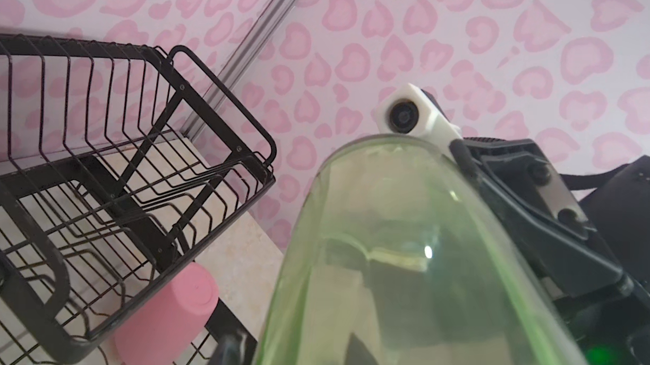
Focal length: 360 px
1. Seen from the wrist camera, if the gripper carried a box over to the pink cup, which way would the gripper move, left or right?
Left.
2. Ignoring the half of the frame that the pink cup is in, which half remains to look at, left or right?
Right.
